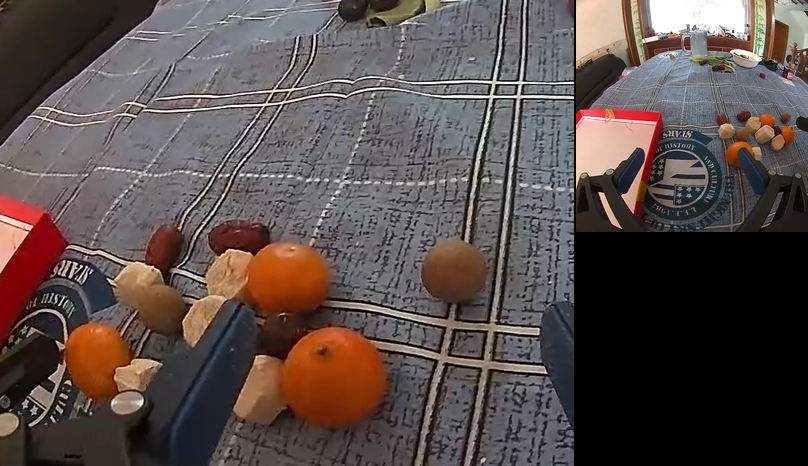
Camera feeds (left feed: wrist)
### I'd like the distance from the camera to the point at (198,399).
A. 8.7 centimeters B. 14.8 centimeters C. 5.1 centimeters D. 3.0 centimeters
A

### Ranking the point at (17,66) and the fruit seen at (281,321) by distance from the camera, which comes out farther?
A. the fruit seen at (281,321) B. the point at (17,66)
B

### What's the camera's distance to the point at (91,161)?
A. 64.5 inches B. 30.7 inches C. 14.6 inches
C

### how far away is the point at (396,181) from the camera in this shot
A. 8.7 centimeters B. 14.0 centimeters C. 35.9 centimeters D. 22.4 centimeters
D

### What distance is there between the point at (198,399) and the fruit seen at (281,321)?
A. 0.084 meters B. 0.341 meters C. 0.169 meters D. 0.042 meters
A

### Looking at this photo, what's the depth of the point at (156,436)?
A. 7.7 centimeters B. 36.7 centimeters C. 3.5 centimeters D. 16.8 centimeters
A

